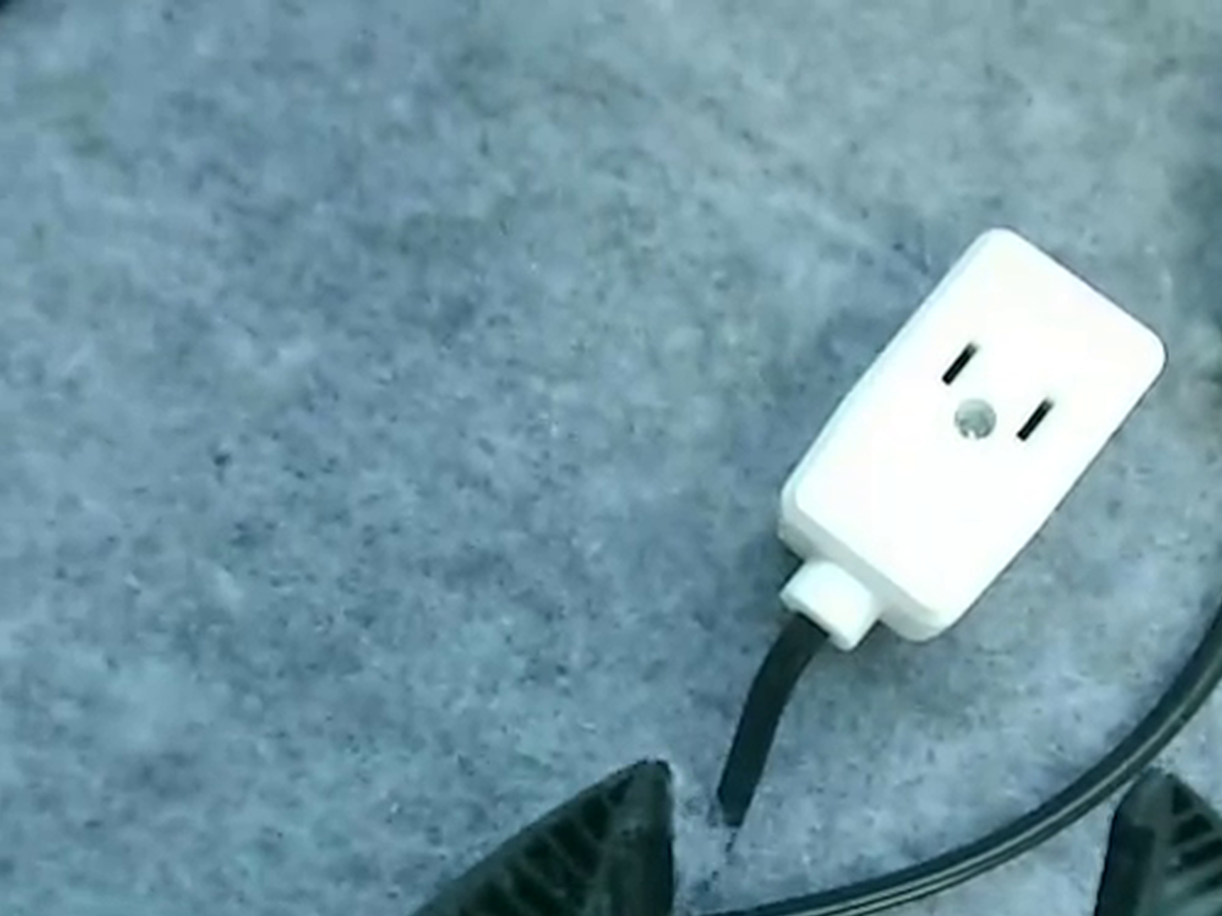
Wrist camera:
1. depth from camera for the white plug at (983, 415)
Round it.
0.15 metres.
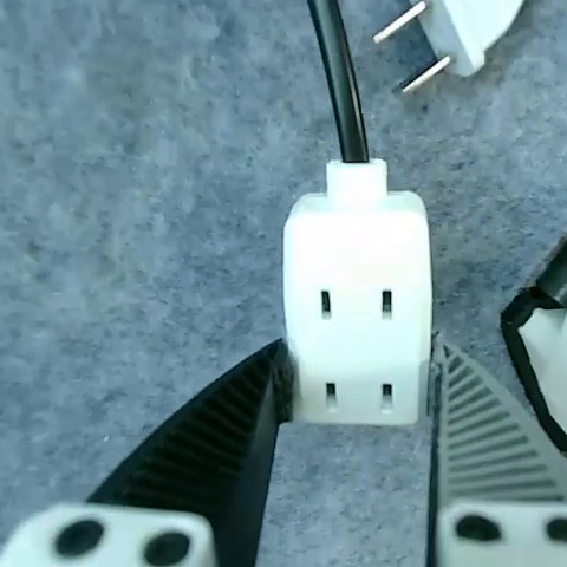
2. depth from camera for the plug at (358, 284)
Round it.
0.12 metres.
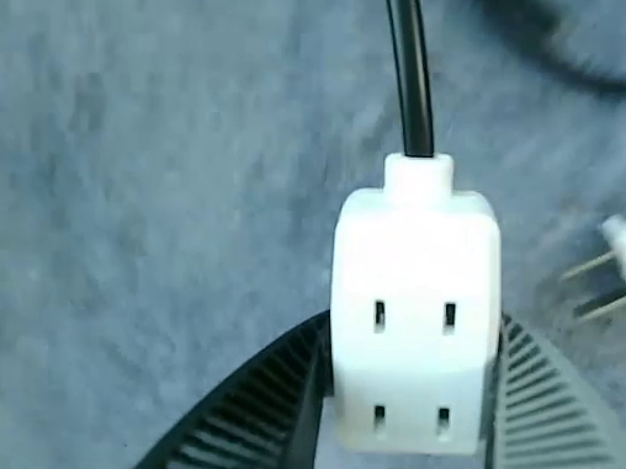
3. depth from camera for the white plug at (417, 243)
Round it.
0.10 metres.
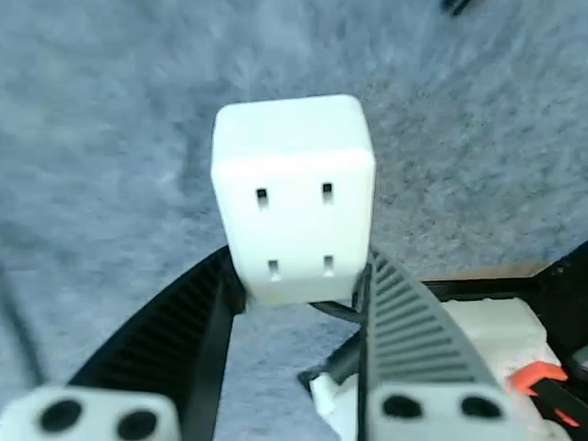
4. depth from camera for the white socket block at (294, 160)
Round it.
0.09 metres.
